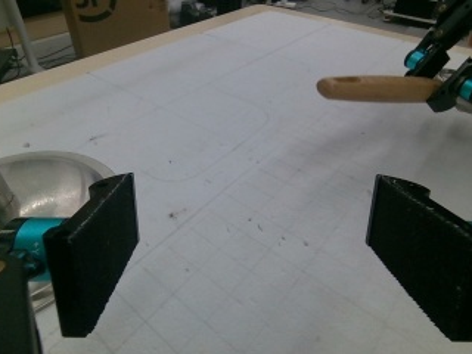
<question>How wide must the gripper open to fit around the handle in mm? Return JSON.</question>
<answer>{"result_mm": 18}</answer>
